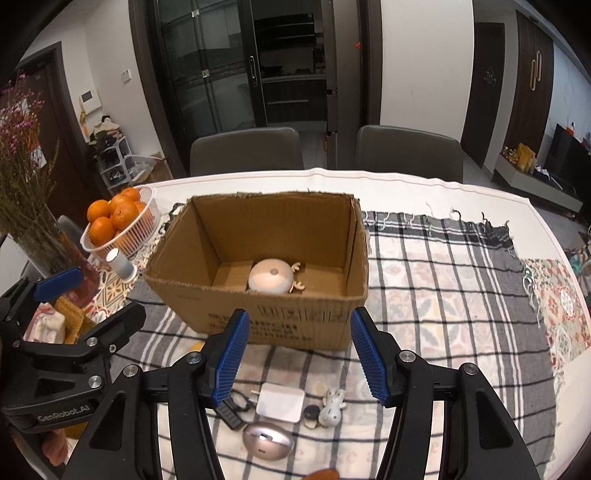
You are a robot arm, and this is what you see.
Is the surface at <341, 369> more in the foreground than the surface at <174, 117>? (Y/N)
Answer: Y
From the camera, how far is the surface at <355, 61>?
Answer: That's 1025 mm.
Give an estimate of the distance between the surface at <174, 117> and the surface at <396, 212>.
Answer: It comes to 1703 mm.
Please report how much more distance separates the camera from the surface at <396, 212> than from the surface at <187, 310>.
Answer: Around 223 mm, I think.
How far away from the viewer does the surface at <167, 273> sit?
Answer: Around 249 mm.
